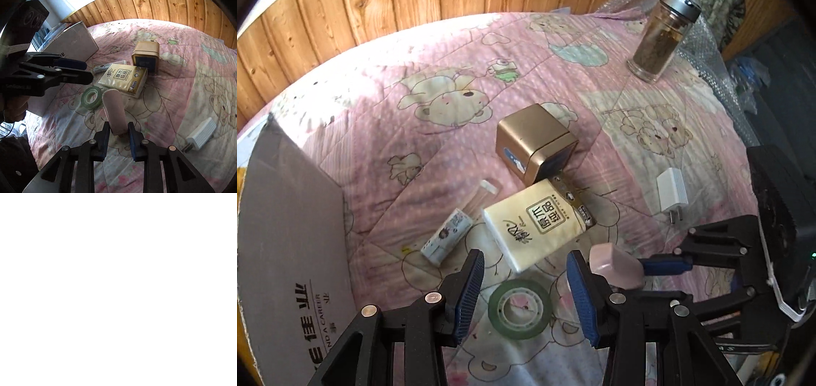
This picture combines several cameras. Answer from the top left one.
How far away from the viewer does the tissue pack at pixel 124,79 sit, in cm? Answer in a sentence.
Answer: Along the camera's viewing axis, the tissue pack at pixel 124,79 is 14.0 cm out.
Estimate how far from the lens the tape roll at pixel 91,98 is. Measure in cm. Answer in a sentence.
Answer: The range from the camera to the tape roll at pixel 91,98 is 17.5 cm.
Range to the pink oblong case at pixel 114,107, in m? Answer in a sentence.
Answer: The depth of the pink oblong case at pixel 114,107 is 0.107 m.
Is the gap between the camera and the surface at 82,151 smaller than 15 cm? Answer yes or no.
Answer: Yes
